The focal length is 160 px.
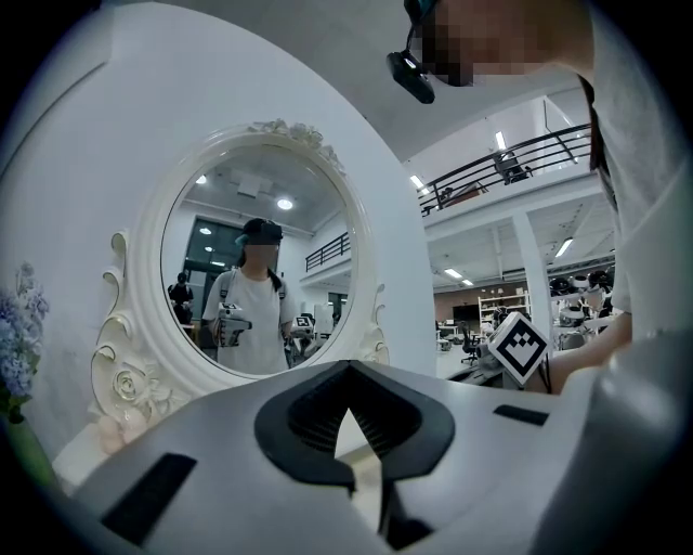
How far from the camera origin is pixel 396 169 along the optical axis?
93.9 centimetres

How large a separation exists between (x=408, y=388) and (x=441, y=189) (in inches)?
152.15

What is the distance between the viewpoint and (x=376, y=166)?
2.332 ft

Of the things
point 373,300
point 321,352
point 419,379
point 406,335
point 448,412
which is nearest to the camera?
point 448,412

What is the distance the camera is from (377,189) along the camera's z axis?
2.110 ft

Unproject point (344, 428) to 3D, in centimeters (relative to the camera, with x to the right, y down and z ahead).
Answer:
(-0.2, 29.0, 24.9)

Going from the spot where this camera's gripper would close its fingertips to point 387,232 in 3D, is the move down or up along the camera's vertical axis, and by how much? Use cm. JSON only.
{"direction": "up", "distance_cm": 23.2}

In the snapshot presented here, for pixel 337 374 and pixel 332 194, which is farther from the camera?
pixel 332 194

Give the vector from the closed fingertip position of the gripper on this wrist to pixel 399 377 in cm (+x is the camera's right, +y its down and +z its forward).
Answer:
(2.1, 0.0, -3.2)

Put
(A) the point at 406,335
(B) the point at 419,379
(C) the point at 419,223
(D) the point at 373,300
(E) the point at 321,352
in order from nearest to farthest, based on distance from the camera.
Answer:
(B) the point at 419,379 → (E) the point at 321,352 → (D) the point at 373,300 → (A) the point at 406,335 → (C) the point at 419,223

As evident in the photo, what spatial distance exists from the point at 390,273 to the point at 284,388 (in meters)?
0.53

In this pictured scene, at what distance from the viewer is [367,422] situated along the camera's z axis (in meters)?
0.08

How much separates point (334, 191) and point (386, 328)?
460 mm

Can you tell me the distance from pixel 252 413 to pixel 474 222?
10.376ft

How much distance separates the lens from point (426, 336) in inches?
28.19

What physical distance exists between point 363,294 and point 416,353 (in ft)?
1.34

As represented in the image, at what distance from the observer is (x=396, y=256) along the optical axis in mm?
625

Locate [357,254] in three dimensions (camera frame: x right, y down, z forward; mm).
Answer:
(37, -74, 487)

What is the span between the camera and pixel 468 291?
5.07 metres

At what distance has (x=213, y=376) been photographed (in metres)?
0.19

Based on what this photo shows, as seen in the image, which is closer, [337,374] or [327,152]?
[337,374]

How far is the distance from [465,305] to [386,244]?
613.4 centimetres

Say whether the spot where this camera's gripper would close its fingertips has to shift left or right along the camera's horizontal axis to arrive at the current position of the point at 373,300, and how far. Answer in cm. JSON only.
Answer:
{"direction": "right", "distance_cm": 6.7}

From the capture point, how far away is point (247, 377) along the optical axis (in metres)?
0.24

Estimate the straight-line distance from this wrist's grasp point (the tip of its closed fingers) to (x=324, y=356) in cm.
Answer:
27.2

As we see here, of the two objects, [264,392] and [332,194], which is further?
[332,194]

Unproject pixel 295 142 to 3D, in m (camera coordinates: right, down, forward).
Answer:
(-0.141, -0.380, 0.367)
